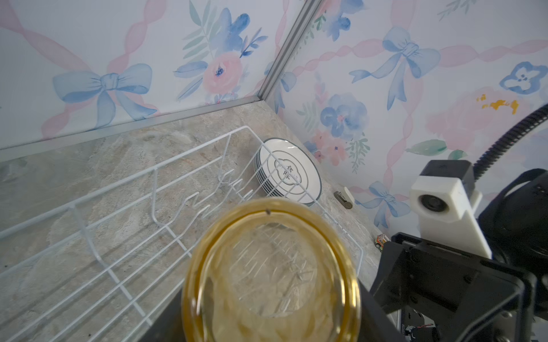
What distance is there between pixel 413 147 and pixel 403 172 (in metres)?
0.078

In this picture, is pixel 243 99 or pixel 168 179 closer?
pixel 168 179

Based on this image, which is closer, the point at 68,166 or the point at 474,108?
the point at 68,166

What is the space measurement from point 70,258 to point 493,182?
0.875m

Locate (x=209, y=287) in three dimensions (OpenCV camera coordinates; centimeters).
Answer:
(-2.1, 3.7, 6.8)

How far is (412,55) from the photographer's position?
494 mm

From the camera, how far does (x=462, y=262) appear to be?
16.7 centimetres

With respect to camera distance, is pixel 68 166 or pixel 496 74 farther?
pixel 496 74

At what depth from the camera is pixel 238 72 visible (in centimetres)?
56.9

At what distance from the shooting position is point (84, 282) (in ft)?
0.790

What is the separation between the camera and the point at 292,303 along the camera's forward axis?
6.9 cm

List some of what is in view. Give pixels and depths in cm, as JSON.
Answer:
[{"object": "tumbler", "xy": [273, 266], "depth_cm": 7.2}]

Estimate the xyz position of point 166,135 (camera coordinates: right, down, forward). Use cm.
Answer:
(-22.4, -8.2, 41.8)

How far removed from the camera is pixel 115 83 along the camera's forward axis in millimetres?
335

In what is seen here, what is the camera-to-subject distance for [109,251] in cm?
26.9

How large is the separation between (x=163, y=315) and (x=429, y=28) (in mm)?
687

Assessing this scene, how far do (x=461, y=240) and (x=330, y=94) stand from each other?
555mm

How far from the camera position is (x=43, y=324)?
208 millimetres
